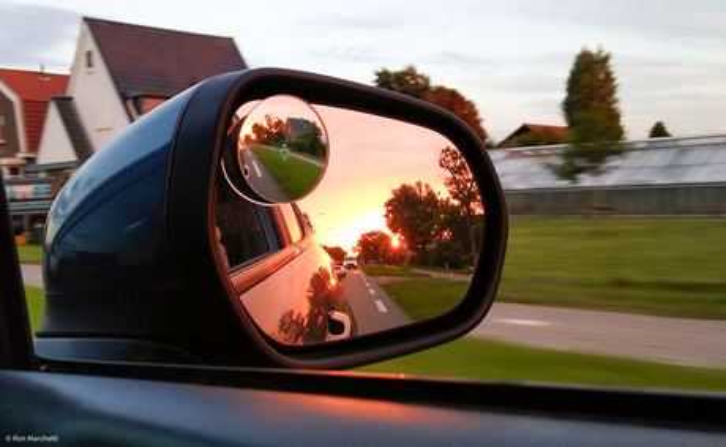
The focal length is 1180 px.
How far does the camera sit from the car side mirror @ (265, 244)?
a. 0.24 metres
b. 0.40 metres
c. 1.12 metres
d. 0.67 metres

d

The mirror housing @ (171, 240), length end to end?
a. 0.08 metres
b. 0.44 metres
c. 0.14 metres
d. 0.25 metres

d

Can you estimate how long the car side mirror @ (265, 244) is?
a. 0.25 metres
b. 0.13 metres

a

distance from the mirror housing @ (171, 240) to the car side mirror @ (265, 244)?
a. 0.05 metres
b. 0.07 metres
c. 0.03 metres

b

